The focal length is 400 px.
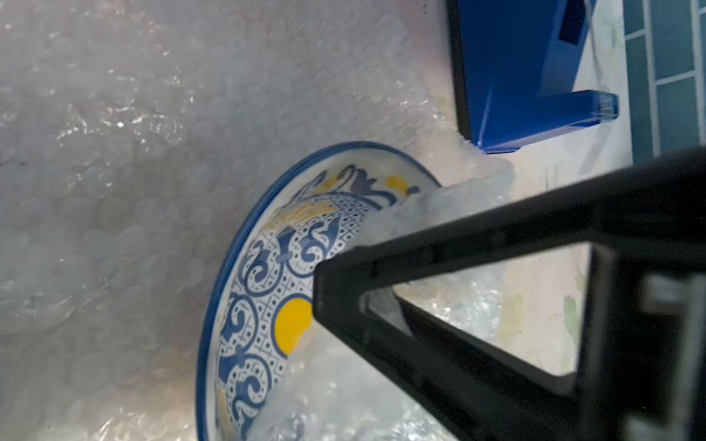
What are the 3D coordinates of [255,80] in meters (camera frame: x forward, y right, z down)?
(0.160, -0.041, -0.053)

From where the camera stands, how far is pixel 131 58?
125mm

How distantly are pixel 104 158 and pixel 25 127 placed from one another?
0.02 metres

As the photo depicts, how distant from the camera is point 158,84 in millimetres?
131

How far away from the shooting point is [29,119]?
4.08 inches

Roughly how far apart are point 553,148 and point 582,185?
0.31 meters

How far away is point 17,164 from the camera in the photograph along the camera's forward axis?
3.97 inches

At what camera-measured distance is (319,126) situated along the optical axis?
184mm

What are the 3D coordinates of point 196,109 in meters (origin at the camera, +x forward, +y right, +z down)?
(0.141, -0.058, -0.038)

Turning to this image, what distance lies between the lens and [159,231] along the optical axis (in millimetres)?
129

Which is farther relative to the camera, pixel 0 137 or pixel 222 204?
pixel 222 204

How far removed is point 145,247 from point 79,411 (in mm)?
50

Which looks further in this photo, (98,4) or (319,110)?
(319,110)

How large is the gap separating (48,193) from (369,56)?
0.520ft

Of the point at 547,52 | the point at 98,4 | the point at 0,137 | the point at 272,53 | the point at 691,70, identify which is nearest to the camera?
the point at 0,137

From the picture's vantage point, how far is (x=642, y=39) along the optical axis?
1.939 feet

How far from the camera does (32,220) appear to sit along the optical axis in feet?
0.34

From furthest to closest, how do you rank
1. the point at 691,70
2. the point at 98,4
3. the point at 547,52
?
the point at 691,70
the point at 547,52
the point at 98,4

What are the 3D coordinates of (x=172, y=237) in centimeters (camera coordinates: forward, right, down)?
(13.3, -6.4, 0.6)

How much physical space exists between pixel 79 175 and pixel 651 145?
2.192ft

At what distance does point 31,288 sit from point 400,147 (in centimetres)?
17.8

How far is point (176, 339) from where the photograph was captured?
13.2 centimetres

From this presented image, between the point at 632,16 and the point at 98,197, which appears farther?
the point at 632,16
